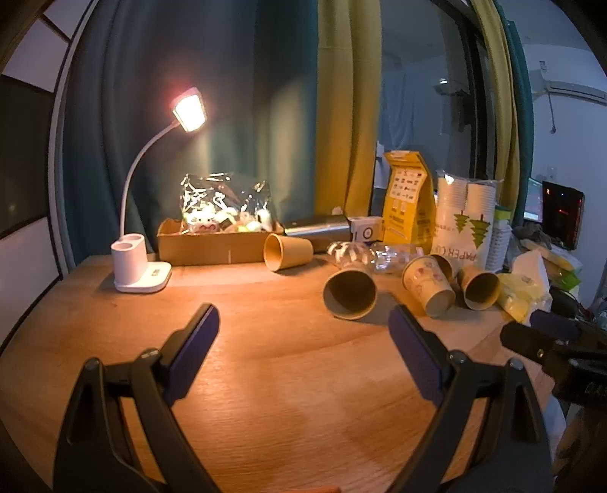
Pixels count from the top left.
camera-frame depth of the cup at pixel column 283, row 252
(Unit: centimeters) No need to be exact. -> roughly 41 cm
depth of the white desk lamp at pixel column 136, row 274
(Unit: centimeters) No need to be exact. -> roughly 31 cm
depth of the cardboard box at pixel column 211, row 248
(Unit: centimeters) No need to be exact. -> roughly 42 cm
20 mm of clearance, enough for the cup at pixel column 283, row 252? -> no
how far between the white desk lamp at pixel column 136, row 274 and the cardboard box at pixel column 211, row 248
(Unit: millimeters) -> roughly 157 mm
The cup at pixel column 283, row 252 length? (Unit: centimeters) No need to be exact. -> roughly 10 cm
